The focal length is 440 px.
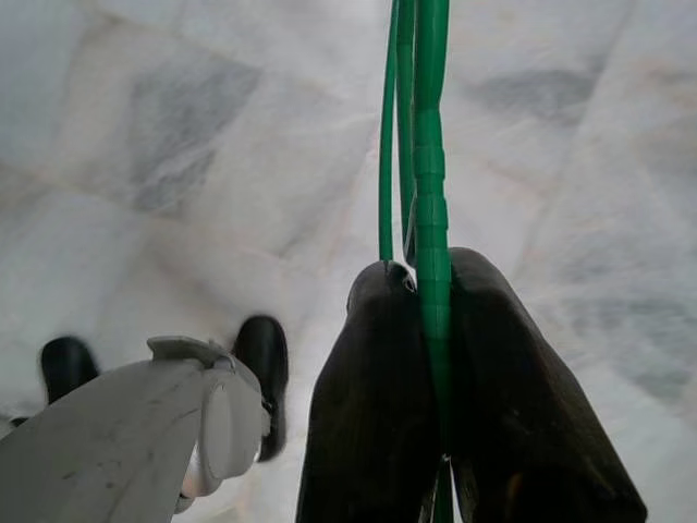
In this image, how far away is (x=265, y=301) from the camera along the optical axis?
2.054 ft

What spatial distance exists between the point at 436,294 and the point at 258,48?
643 mm

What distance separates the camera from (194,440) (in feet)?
0.808

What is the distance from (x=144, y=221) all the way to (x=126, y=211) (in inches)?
1.08

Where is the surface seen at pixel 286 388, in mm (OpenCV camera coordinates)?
(-88, 185, 624)

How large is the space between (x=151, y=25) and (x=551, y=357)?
28.03 inches

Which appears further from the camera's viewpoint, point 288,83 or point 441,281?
point 288,83

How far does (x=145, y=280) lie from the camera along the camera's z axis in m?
0.618

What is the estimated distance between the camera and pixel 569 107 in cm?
65.2

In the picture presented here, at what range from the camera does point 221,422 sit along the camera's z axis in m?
0.289

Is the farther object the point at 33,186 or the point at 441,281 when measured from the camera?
the point at 33,186

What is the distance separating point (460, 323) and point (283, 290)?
57.5 cm

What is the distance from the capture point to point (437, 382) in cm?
6.5

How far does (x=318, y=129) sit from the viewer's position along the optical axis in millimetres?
629

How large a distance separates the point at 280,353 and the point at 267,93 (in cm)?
36.5

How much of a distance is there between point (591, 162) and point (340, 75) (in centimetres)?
39.7

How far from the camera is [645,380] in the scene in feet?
2.211

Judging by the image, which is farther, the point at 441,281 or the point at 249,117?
the point at 249,117

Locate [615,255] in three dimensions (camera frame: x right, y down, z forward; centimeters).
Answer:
(40.2, -0.4, 66.2)

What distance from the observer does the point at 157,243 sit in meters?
0.618

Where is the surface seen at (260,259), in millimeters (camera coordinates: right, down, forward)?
(-125, 3, 625)
